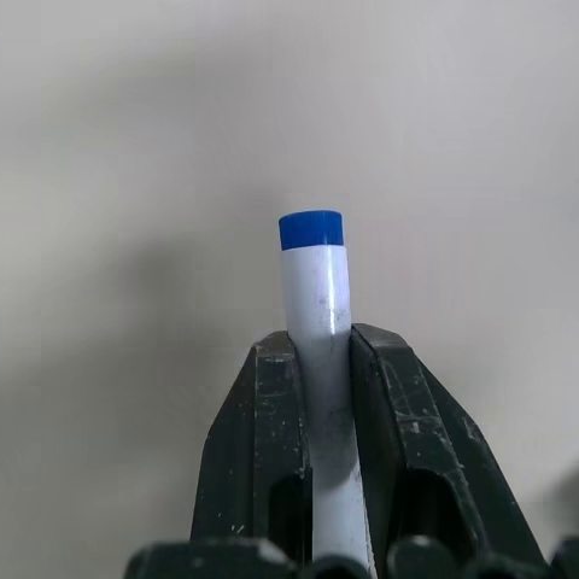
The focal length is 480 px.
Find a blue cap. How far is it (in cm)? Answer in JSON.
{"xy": [309, 228], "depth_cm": 9.5}
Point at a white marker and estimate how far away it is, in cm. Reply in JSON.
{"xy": [314, 262], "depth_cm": 9.4}
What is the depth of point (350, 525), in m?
0.094
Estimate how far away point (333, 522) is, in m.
0.093
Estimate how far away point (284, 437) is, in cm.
6.5
